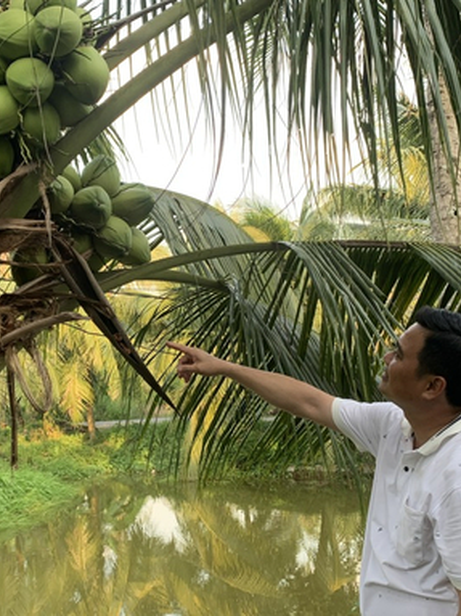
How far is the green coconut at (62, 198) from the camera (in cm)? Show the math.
Endpoints: (59, 175), (59, 215)
Real span ≈ 9.1 cm
Span in pixels = 215 − 175 = 40 px
Focal length ≈ 830 px
Depth = focal length × real span / span in pixels = 830 × 9.1 / 40 = 188.8 cm
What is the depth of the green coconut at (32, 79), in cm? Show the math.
Endpoints: (29, 57), (29, 106)
Real span ≈ 9.7 cm
Span in pixels = 106 − 57 = 49 px
Depth = focal length × real span / span in pixels = 830 × 9.7 / 49 = 164.3 cm
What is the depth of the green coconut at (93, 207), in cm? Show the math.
Endpoints: (68, 210), (112, 210)
Real span ≈ 10.2 cm
Span in pixels = 112 − 68 = 44 px
Depth = focal length × real span / span in pixels = 830 × 10.2 / 44 = 192.4 cm
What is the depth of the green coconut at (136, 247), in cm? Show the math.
Endpoints: (134, 227), (134, 266)
Real span ≈ 10.0 cm
Span in pixels = 266 − 227 = 39 px
Depth = focal length × real span / span in pixels = 830 × 10.0 / 39 = 212.8 cm
